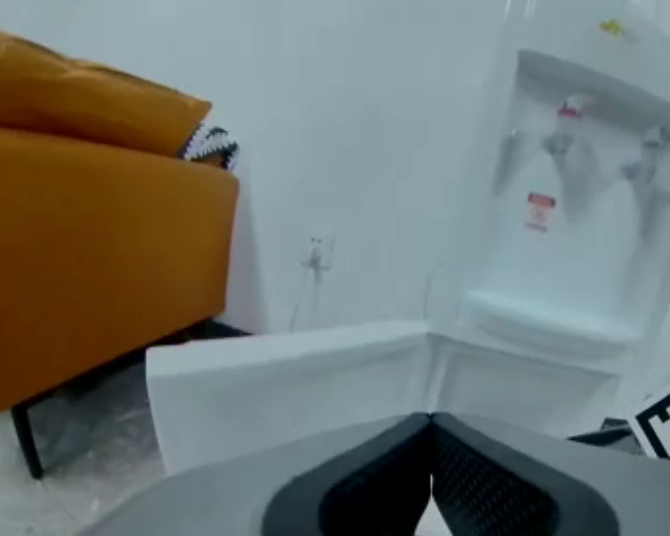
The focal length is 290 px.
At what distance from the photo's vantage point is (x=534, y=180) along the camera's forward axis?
0.278 m

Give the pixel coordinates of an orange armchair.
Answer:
(74, 232)

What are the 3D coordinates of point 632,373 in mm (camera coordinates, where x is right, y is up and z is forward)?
(356, -138, 230)

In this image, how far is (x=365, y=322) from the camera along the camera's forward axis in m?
0.744

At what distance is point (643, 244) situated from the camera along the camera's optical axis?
0.228 metres

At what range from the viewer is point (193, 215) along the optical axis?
0.711m

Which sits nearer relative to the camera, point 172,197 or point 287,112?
point 172,197

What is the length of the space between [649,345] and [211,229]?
0.913 metres

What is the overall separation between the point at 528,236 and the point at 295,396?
308 mm

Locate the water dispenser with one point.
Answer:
(593, 191)

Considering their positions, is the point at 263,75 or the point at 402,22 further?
the point at 263,75

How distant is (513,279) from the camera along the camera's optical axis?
301 mm

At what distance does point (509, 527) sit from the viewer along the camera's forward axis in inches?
2.07

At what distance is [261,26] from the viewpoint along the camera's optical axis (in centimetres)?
74.0

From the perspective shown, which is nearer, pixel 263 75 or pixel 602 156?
pixel 602 156

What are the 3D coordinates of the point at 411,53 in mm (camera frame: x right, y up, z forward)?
(154, 521, 604)

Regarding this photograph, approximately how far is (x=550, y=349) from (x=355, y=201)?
54.7cm

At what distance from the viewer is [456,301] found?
305 mm

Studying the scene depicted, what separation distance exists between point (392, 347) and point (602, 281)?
273mm
